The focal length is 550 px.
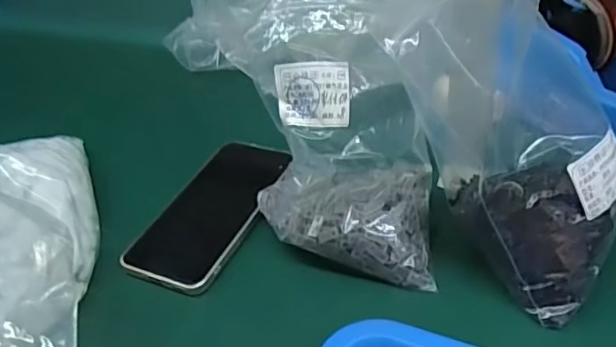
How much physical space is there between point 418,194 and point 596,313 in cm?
13.5

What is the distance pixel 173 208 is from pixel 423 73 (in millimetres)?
222

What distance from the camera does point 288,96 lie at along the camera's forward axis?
343 millimetres

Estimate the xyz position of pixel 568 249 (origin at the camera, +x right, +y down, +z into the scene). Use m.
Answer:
(0.155, 0.045, 0.324)

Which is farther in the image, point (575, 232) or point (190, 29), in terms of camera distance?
point (190, 29)

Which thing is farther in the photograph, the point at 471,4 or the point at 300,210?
the point at 300,210

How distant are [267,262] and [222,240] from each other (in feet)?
0.124

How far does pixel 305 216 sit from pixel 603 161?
187mm

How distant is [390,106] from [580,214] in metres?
0.131

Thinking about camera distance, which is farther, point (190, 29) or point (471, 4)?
point (190, 29)

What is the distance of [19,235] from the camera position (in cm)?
42.9

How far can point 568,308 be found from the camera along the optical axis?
1.066 ft

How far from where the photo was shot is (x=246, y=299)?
0.382 meters

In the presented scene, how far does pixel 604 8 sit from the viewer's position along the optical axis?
424 mm

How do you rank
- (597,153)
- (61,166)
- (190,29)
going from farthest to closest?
1. (190,29)
2. (61,166)
3. (597,153)

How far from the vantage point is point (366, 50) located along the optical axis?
0.339 meters

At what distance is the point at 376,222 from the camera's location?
1.186 ft

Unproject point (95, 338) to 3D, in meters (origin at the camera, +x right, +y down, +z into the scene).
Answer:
(-0.137, 0.106, 0.351)

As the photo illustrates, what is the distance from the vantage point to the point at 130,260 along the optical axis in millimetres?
390

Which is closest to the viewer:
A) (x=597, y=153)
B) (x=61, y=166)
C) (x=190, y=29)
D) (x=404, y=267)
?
(x=597, y=153)

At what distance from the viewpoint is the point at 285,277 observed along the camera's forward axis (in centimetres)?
39.3

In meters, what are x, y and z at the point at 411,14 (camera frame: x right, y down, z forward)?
(0.064, -0.098, 0.337)

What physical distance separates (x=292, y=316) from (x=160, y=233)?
0.121m
